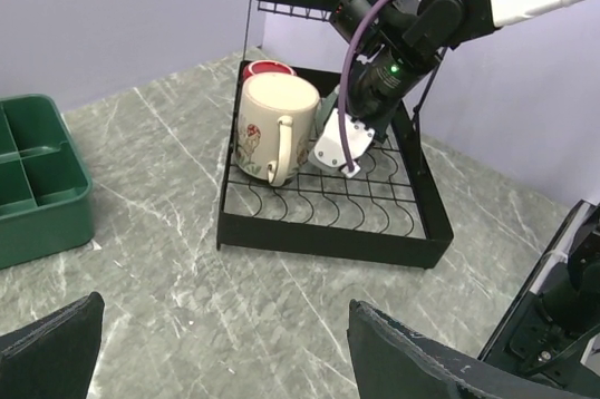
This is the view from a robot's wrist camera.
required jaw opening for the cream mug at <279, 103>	3.8 inches
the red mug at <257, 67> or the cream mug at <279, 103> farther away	the red mug
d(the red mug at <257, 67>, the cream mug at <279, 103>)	5.5 inches
